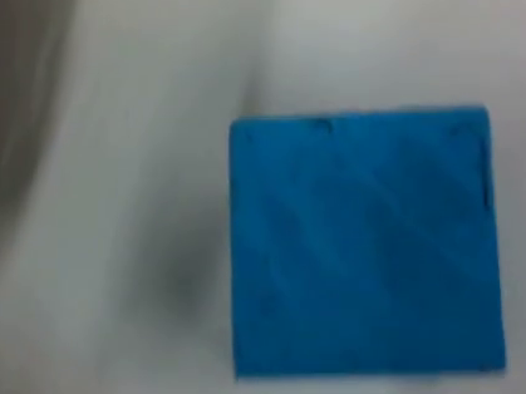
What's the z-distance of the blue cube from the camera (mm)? ~140 mm
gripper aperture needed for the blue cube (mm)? ~47 mm
